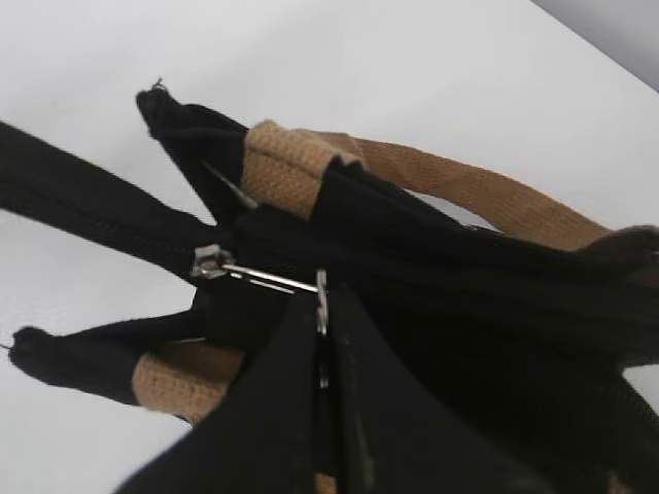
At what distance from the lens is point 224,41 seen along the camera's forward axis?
373mm

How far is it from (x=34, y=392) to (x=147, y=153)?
15.6 cm

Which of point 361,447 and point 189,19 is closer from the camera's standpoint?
point 361,447

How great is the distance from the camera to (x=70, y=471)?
0.278m

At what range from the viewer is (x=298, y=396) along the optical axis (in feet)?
0.250

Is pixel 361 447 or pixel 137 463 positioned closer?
pixel 361 447

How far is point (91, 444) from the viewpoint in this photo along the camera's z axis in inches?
11.05

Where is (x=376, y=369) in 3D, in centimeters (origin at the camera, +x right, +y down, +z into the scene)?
(0.7, 2.4, 8.4)

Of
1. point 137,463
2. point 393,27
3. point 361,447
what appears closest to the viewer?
point 361,447

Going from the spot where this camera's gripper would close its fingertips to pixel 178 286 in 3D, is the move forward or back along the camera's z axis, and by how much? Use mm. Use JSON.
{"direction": "forward", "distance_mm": 180}

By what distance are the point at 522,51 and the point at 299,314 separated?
325 mm

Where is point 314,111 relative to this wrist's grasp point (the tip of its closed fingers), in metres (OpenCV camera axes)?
(-0.011, -0.107, 0.233)

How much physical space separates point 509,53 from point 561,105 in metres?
0.053

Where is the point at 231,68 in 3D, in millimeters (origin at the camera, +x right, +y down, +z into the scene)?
(-73, -116, 367)

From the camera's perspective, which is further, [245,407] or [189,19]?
[189,19]

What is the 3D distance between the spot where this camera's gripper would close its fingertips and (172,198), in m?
0.225

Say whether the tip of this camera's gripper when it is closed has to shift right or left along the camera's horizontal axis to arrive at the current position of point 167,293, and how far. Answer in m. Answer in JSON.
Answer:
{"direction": "left", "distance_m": 0.097}

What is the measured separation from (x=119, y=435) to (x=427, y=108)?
27.8 centimetres

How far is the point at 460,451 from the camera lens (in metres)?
0.062

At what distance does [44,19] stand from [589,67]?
0.389m

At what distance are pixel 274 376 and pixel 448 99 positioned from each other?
30.7cm

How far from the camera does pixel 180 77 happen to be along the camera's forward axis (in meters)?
0.360

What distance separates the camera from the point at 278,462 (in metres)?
0.060

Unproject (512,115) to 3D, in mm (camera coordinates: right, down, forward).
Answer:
(122, -76, 343)

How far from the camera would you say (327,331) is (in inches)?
4.10

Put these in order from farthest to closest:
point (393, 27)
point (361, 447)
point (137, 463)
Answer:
point (393, 27) → point (137, 463) → point (361, 447)

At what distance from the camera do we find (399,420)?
70mm
